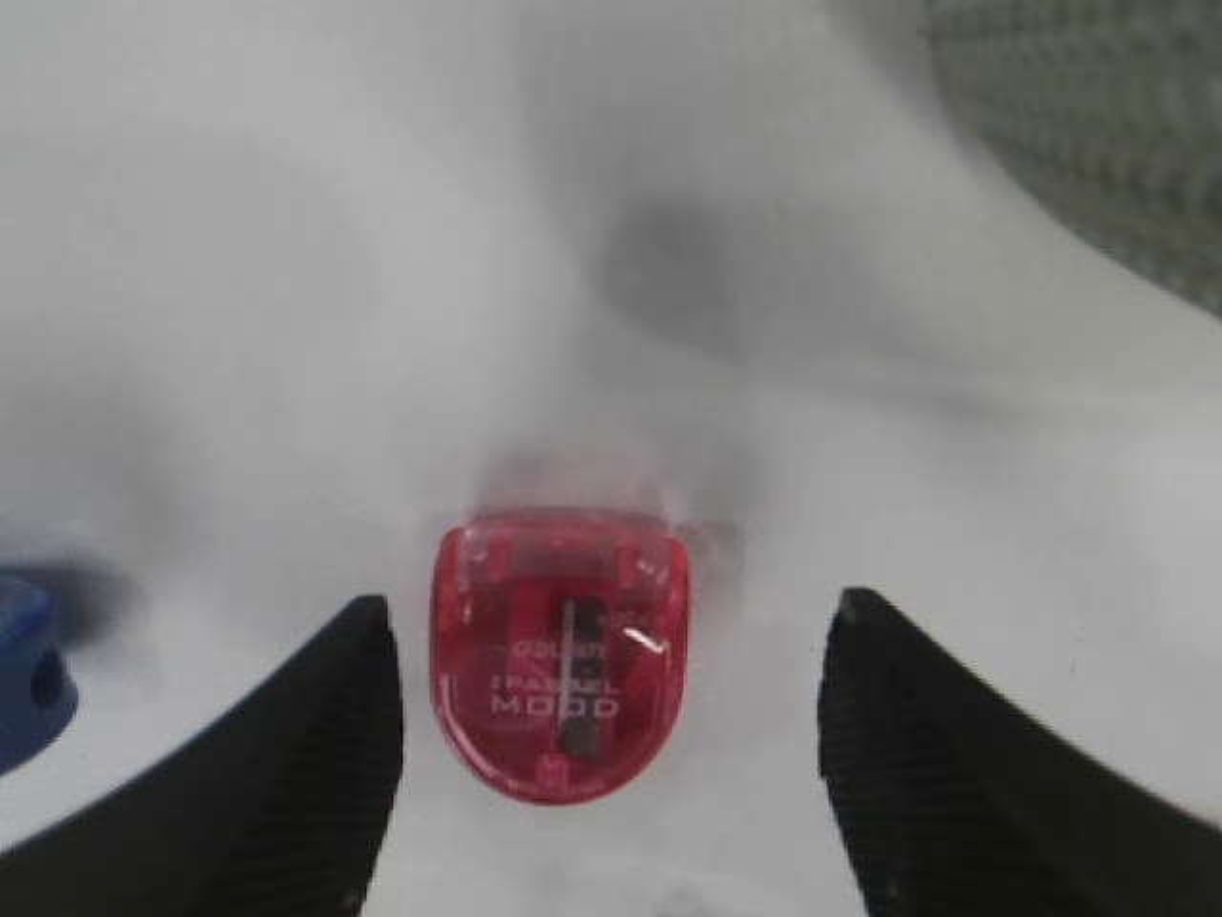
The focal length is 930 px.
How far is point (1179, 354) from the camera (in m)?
0.14
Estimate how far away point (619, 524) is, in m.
0.14
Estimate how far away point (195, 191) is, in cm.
12.9
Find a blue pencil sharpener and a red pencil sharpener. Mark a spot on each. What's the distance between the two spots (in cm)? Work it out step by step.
Blue pencil sharpener: at (35, 686), depth: about 12.9 cm
Red pencil sharpener: at (558, 602), depth: about 12.8 cm
Gap across the image: about 7.2 cm
Depth gap = 12.9 - 12.8 = 0.1 cm
Distance = sqrt(gap across the image^2 + depth gap^2) = sqrt(7.2^2 + 0.1^2) = 7.2 cm
